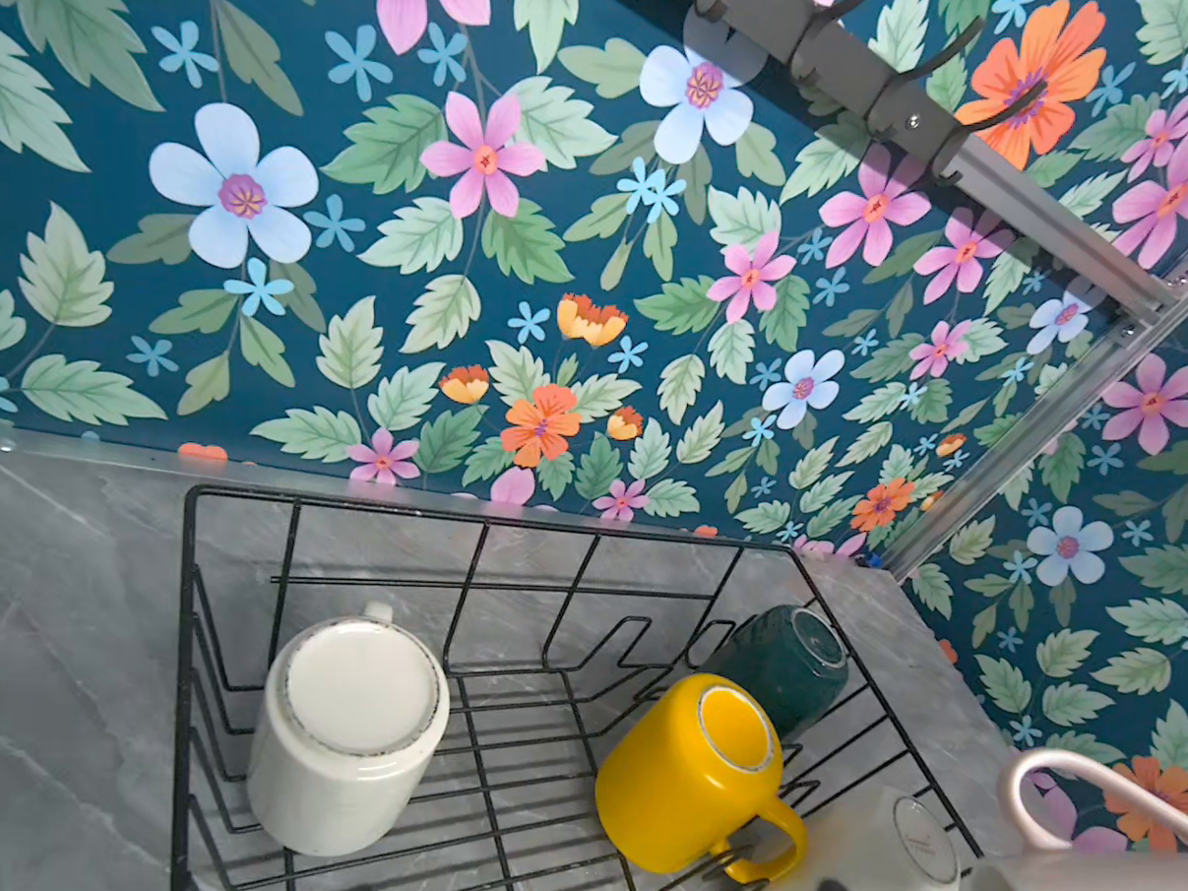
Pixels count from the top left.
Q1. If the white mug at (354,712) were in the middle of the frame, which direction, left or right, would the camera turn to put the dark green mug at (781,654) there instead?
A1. right

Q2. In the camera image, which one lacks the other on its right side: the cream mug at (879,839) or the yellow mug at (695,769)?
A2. the cream mug

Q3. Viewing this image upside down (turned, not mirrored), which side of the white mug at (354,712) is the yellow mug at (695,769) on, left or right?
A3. left

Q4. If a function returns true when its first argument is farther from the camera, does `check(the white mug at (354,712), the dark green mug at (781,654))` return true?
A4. no

